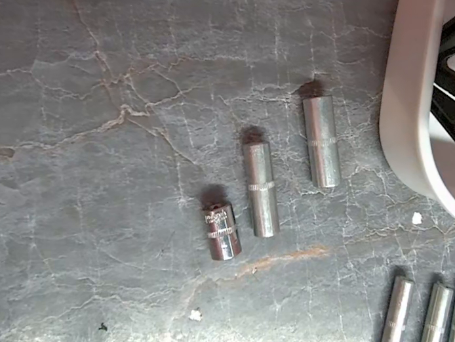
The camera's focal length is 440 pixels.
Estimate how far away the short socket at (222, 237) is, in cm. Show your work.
Actual span: about 2.9 cm
Edge pixels: (217, 204), (227, 260)
Span in pixels = sqrt((227 - 217)^2 + (260 - 204)^2) = 57 px
Depth = focal length * actual span / span in pixels = 440 * 2.9 / 57 = 22.4 cm
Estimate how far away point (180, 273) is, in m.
0.238
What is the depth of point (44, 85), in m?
0.219
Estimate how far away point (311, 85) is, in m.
0.256
